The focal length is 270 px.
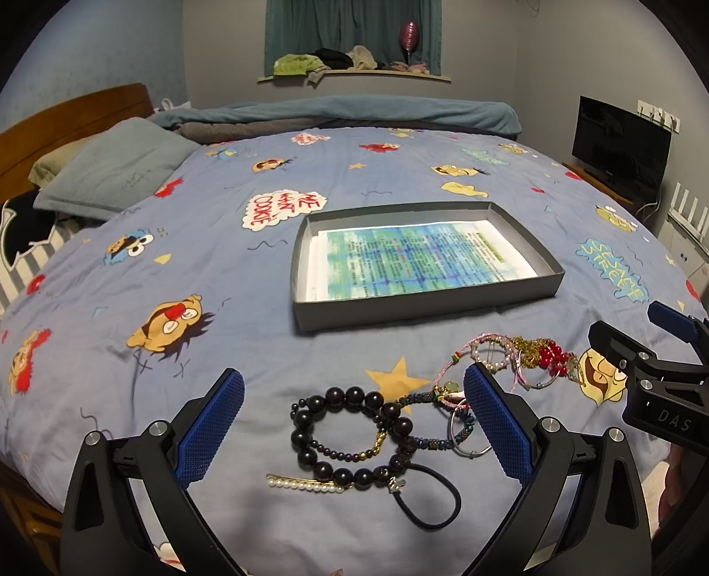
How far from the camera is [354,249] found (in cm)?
35.8

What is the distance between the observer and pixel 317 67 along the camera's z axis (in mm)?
1635

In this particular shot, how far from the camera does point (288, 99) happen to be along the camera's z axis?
1829 millimetres

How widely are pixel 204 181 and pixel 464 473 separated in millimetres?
777

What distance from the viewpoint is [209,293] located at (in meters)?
0.302

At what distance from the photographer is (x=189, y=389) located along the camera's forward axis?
197mm

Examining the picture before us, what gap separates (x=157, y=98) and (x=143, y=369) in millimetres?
2050

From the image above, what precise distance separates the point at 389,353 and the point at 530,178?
0.688m

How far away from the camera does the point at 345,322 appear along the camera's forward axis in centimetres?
24.8

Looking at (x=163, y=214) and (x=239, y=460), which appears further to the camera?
(x=163, y=214)

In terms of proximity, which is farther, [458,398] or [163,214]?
[163,214]

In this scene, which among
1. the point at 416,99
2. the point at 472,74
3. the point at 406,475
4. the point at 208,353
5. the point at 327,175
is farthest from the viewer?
the point at 472,74

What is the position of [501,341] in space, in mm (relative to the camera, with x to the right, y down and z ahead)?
(136, 49, 224)

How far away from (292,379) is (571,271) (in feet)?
1.259

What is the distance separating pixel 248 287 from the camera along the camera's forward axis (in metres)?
0.306

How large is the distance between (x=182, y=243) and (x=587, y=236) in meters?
0.731

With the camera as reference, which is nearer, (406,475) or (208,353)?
(406,475)

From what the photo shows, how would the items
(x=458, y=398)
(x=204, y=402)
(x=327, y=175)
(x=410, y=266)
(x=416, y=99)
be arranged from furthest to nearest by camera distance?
(x=416, y=99) → (x=327, y=175) → (x=410, y=266) → (x=458, y=398) → (x=204, y=402)

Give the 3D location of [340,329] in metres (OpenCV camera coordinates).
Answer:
(-0.013, 0.038, 0.251)

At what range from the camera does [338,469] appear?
0.163 m

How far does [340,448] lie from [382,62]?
2949mm

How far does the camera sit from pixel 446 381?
8.26 inches

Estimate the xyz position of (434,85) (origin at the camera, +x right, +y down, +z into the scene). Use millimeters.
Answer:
(688, -1754, 1816)
